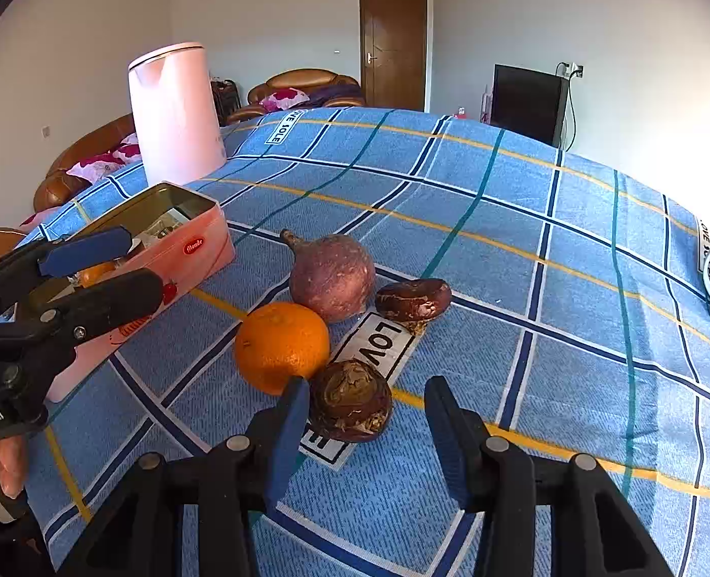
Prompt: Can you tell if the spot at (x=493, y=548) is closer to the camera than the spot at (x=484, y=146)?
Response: Yes.

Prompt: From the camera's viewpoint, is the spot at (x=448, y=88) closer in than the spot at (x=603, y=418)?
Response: No.

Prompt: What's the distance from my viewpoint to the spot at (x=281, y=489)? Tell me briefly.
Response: Roughly 6.9 cm from the viewpoint.

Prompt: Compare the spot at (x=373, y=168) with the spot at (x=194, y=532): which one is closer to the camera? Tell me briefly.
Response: the spot at (x=194, y=532)

